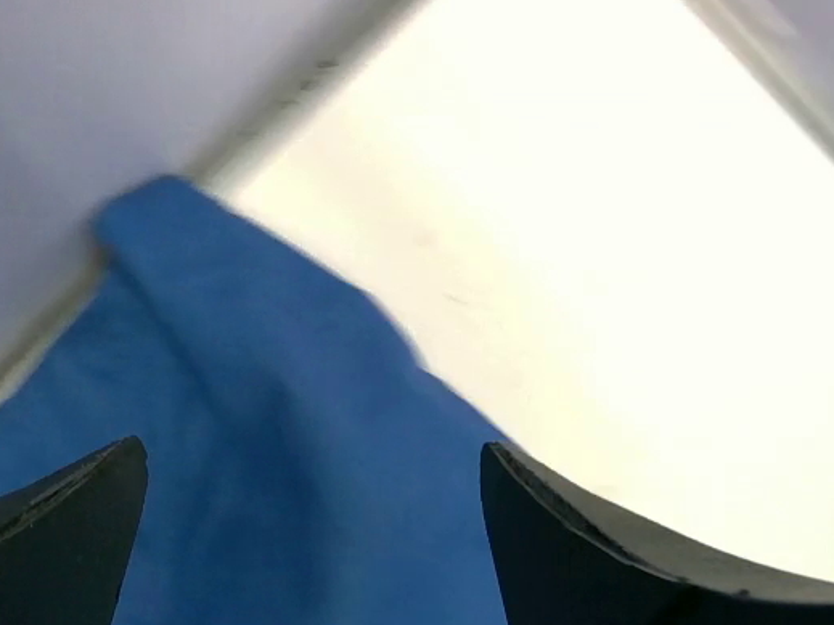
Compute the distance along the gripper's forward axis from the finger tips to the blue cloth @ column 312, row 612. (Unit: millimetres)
26 millimetres forward.
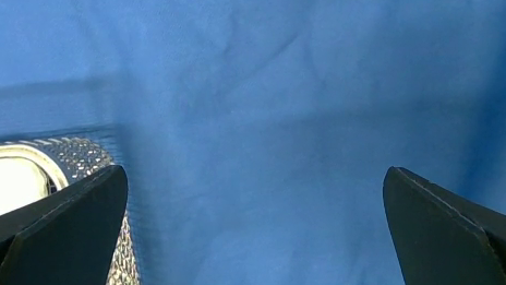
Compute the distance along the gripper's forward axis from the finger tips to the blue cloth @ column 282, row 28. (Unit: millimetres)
109 millimetres forward.
